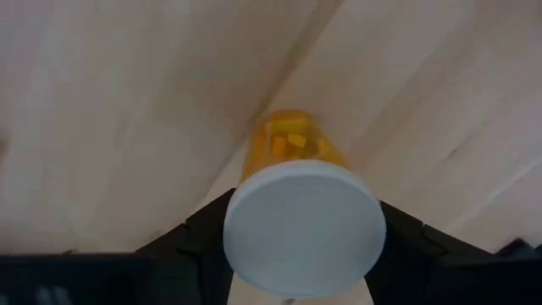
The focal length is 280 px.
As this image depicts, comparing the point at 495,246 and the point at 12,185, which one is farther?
the point at 495,246

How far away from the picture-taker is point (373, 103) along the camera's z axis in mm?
132

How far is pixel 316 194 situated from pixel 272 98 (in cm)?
7.1

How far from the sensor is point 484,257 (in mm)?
58

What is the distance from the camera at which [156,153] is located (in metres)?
0.136

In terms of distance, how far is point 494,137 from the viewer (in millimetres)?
146

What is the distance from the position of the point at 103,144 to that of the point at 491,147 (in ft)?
0.663

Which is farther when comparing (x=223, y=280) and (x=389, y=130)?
(x=389, y=130)

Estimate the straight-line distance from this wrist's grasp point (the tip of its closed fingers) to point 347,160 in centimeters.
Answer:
4.9

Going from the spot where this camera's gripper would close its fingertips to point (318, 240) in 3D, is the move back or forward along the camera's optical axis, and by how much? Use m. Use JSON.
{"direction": "back", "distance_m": 0.038}

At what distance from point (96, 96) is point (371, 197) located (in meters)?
0.122

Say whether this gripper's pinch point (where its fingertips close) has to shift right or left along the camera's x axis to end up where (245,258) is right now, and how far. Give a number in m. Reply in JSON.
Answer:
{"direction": "left", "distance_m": 0.018}

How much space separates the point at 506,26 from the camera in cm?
12.1

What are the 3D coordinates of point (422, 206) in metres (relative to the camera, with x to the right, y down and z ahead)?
(0.089, 0.031, 0.163)

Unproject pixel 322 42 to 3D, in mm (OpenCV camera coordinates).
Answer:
(21, -49, 118)

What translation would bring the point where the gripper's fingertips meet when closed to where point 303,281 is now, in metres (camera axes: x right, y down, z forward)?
(-0.002, 0.016, -0.034)

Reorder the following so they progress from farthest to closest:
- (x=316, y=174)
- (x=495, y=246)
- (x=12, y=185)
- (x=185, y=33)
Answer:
(x=495, y=246) > (x=12, y=185) > (x=185, y=33) > (x=316, y=174)

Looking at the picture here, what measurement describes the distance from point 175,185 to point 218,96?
0.177ft

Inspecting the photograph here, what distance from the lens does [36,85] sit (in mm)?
118

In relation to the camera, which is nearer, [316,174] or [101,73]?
[316,174]

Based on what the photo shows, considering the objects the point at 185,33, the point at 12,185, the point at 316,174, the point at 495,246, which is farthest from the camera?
the point at 495,246

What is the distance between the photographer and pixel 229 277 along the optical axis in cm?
8.7

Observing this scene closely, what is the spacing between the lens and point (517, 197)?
6.52 inches

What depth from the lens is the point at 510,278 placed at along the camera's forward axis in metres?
0.041

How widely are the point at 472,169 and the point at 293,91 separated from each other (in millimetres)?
114

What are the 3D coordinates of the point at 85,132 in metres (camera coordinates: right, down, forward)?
(-0.089, -0.011, 0.128)
